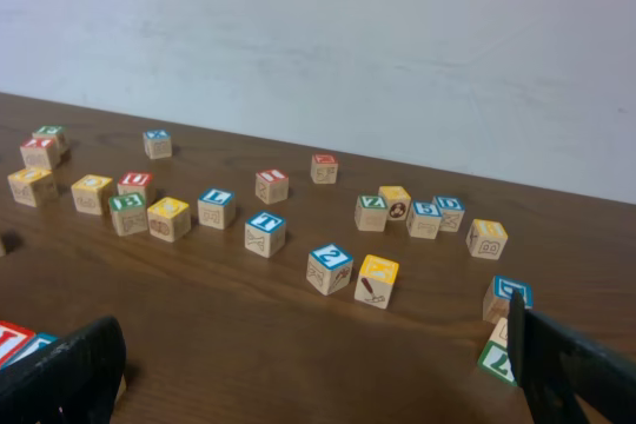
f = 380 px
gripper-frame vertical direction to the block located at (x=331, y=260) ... down
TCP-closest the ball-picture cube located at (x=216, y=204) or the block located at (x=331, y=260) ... the block
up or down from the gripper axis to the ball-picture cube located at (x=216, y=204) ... down
